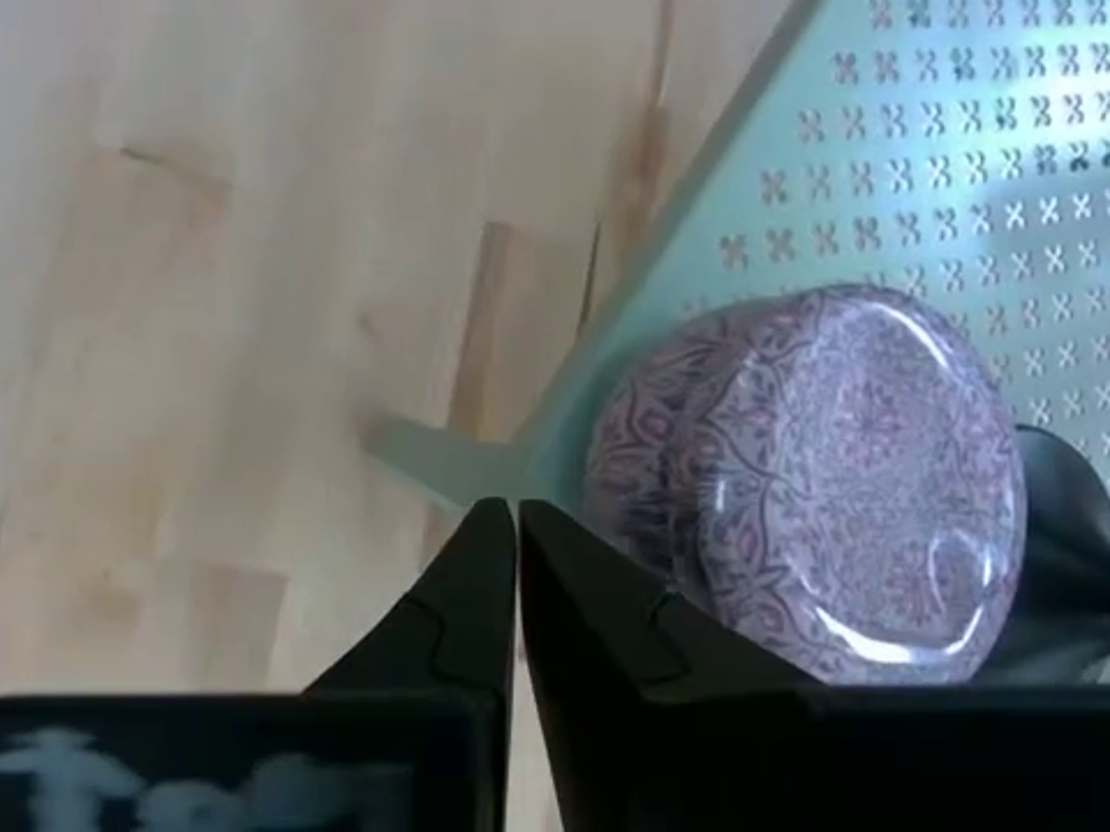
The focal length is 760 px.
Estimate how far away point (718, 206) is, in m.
0.143
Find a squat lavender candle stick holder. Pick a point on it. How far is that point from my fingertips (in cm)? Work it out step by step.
Where the fingertips would meet: pixel (534, 545), depth ≈ 10.9 cm
Squat lavender candle stick holder: pixel (805, 481), depth ≈ 9.7 cm
Ahead = object depth - fingertip depth = 9.7 - 10.9 = -1.2 cm
Right of the fingertips ≈ 3.4 cm
Down from the fingertips ≈ -1.0 cm
Total distance = √(ahead² + right² + down²) = √((-1.2)² + 3.4² + (-1.0)²) = 3.7 cm
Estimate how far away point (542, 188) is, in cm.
28.1
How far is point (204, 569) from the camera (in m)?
0.245
